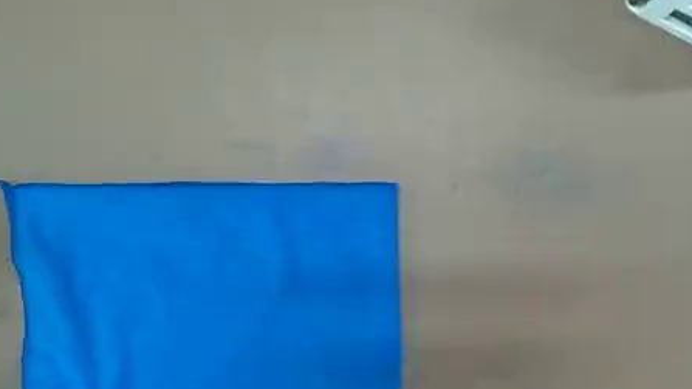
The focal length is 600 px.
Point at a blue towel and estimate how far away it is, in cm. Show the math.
Pixel: (236, 307)
Endpoints: (23, 357), (401, 357)
Size in the image = 401 - 23 = 378 px
Actual size ≈ 37.4 cm
Distance from the camera = focal length · actual size / size in the image = 600 · 37.4 / 378 = 59.4 cm
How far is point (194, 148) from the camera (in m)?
0.576
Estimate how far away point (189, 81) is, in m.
0.570
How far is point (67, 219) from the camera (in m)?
0.576
